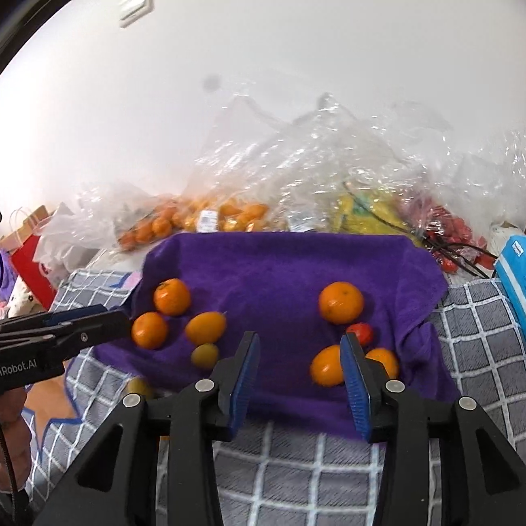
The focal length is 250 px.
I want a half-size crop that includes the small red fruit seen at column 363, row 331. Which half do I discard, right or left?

Left.

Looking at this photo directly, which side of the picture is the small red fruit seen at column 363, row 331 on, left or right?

Right.

